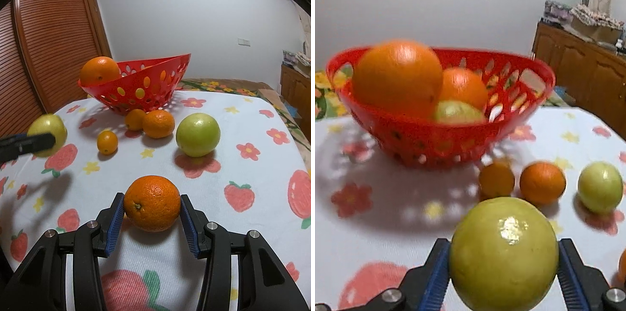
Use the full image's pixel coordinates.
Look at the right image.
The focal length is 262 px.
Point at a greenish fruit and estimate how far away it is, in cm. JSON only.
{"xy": [459, 112], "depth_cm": 23.7}
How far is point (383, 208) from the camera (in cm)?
21.8
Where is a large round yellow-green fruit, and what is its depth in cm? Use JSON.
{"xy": [504, 256], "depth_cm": 9.1}
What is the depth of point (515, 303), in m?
0.09
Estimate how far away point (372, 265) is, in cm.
17.4
